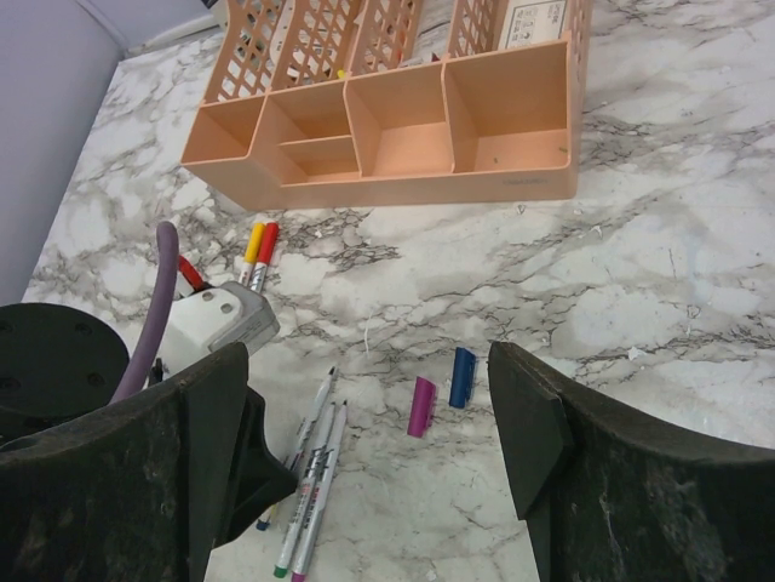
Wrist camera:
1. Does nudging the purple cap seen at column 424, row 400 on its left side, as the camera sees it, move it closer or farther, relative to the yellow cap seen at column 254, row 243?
Farther.
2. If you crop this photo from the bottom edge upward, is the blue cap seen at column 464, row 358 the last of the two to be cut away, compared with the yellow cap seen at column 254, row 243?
No.
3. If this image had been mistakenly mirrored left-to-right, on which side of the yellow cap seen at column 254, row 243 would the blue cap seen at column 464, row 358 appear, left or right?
Left.
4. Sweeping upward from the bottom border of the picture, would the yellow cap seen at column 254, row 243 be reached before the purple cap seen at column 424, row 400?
No.
